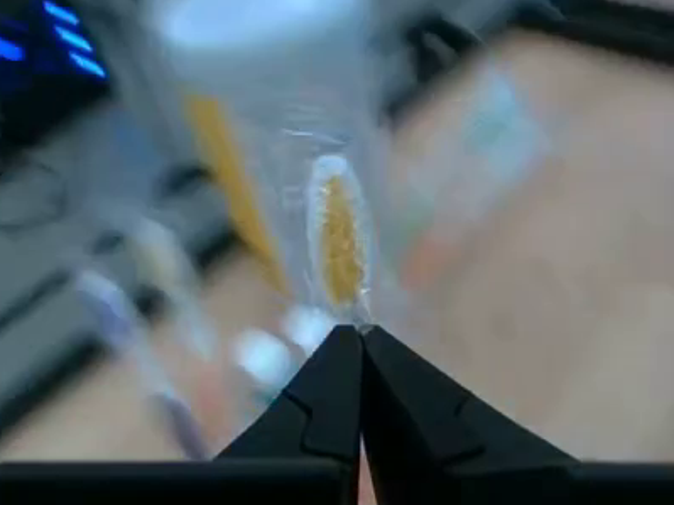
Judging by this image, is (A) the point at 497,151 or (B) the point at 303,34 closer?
(B) the point at 303,34

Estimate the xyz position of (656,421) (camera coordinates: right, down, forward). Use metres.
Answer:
(0.175, 0.093, 0.311)

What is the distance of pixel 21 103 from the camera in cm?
207.1

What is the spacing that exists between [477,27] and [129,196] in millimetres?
1572

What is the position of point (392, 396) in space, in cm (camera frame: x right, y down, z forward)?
(0.8, 2.0, 7.7)

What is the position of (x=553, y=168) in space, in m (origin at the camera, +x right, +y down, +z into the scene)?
(0.173, -0.068, 0.449)

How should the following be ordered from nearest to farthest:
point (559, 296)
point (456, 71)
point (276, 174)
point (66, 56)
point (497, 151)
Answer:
point (276, 174), point (559, 296), point (497, 151), point (456, 71), point (66, 56)

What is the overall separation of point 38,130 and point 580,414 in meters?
2.36

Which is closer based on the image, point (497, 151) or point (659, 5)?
point (497, 151)

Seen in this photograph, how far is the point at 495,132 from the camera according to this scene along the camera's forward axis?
1.600 feet

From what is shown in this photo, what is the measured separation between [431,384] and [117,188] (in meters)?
2.01

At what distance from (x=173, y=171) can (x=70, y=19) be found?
807mm

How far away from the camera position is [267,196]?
29.8 centimetres

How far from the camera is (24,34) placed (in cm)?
198.7

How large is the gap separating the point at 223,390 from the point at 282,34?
0.547ft

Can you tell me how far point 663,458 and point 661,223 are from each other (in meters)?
0.17

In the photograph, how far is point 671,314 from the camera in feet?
1.15

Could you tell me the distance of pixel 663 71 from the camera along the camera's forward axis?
1.647 ft

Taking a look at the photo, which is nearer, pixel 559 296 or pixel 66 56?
pixel 559 296

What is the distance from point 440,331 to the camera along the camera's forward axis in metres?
0.37

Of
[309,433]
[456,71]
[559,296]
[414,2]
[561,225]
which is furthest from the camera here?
[414,2]

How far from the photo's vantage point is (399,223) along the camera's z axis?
43.7cm

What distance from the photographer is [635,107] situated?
1.571ft
